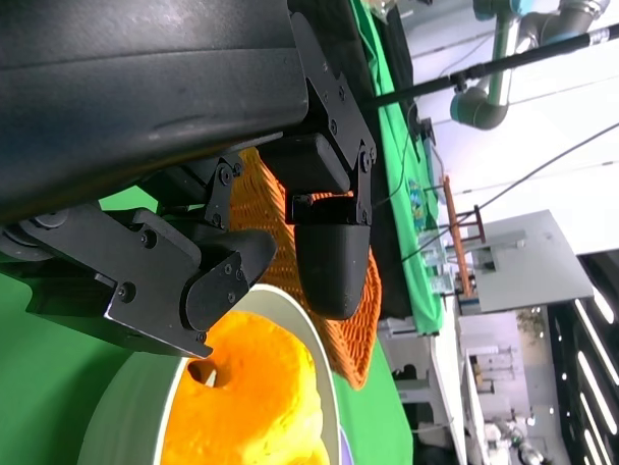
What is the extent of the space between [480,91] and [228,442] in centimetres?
155.6

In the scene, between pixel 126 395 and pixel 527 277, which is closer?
pixel 126 395

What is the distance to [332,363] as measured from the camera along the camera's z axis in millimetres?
402

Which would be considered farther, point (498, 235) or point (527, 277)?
point (498, 235)

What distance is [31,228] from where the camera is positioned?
0.206ft

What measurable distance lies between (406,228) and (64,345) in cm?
83.8

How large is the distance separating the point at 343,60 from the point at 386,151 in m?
0.21

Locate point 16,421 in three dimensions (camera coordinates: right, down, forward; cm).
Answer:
(-14.3, 9.2, 19.6)

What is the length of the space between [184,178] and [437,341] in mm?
1232

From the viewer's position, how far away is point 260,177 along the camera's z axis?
0.32 metres

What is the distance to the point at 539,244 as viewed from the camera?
4.920ft

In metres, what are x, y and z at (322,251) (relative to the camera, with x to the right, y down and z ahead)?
(0.004, 0.006, 0.128)

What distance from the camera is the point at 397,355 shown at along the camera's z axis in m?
2.15

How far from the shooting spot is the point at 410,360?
2.12 metres

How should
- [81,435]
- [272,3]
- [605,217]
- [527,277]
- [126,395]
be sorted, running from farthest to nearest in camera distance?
[605,217], [527,277], [81,435], [126,395], [272,3]

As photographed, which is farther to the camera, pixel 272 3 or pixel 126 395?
pixel 126 395

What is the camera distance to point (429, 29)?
157.6 cm

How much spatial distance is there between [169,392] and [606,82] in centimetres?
227.8

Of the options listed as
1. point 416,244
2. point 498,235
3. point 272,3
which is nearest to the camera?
point 272,3

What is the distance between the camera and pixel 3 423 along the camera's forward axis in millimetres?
191

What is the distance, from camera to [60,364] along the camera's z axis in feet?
0.72

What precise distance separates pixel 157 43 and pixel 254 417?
17.4cm

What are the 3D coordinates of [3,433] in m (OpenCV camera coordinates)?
(-0.145, 0.095, 0.190)
